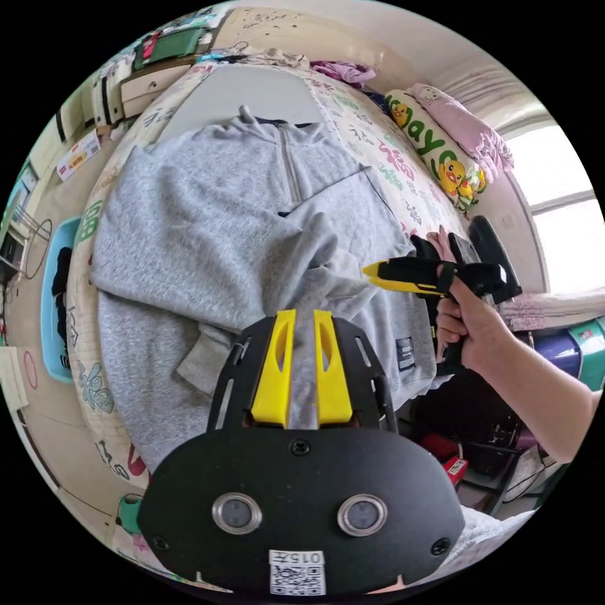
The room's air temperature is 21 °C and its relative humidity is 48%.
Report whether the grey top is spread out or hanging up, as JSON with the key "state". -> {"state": "spread out"}
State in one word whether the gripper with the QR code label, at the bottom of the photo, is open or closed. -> Open
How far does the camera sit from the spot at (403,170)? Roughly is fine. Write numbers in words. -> Fifty-four centimetres
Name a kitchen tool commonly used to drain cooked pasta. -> A colander
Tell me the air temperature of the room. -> The air temperature of the room is 21 °C.
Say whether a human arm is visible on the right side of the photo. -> Yes, one is visible.
